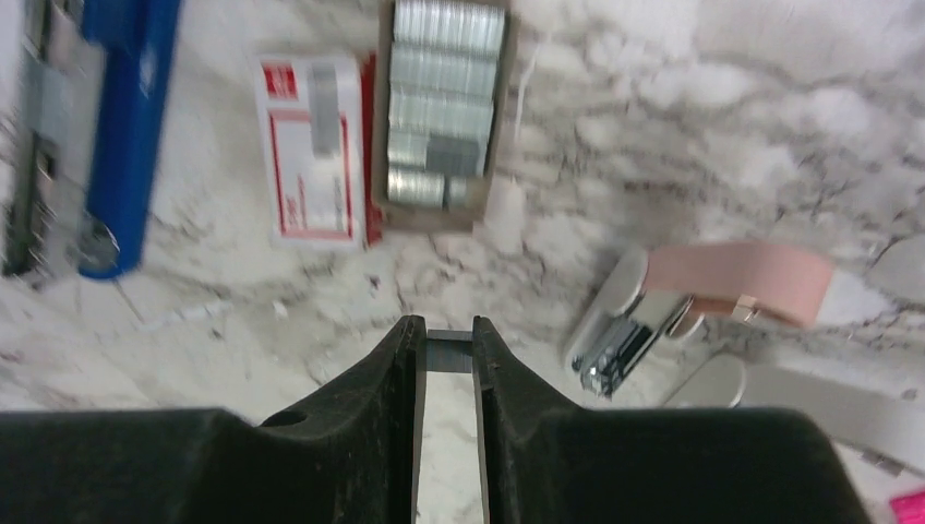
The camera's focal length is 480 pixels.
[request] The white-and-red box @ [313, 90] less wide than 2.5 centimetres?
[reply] No
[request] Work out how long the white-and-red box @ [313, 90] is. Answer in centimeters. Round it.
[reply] 7
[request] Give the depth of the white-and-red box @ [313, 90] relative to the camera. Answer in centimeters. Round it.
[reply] 15
